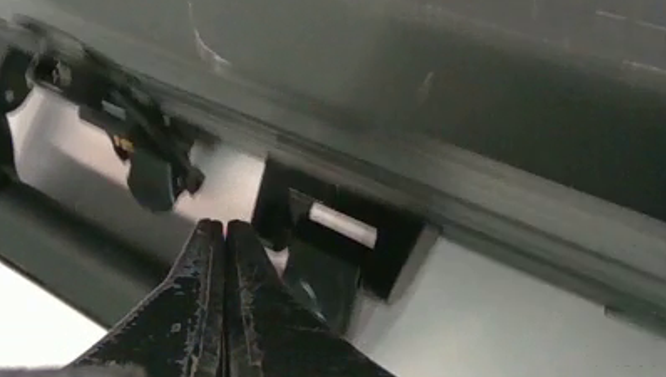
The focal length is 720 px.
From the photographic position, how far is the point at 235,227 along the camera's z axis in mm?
136

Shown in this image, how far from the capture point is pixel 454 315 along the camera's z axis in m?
0.183

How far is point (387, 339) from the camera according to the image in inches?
7.33

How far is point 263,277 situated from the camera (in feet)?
0.357

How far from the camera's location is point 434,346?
0.183 metres

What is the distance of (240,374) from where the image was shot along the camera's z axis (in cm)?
7.5

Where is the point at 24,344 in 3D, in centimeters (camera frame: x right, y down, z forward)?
(-9.7, 4.9, 21.8)

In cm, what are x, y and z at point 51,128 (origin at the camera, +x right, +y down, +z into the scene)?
(-9.5, -2.0, 23.2)

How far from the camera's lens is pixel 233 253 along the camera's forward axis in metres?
0.120

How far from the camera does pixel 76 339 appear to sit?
213mm

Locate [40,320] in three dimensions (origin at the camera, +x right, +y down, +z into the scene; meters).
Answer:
(-0.091, 0.042, 0.218)

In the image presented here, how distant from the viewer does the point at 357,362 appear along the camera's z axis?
82 millimetres
